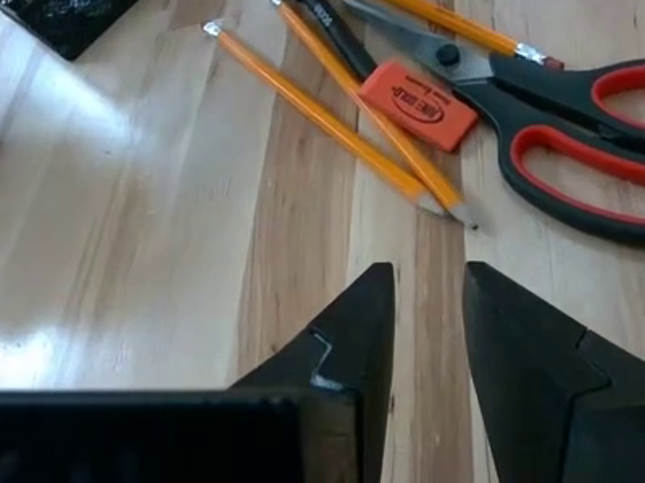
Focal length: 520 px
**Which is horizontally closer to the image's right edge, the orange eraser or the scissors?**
The scissors.

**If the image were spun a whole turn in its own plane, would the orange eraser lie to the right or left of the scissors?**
Left.

